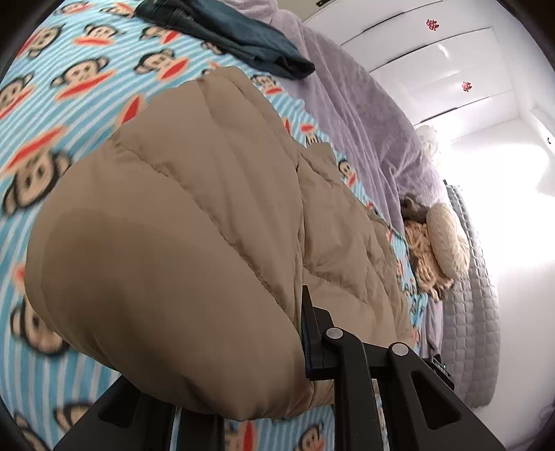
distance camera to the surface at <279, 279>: 9.5 centimetres.
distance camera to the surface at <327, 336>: 7.5 centimetres.
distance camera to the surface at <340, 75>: 65.2 centimetres.
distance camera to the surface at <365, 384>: 5.0 centimetres.
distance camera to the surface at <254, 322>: 7.5 centimetres.
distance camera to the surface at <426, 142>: 156.5 centimetres.
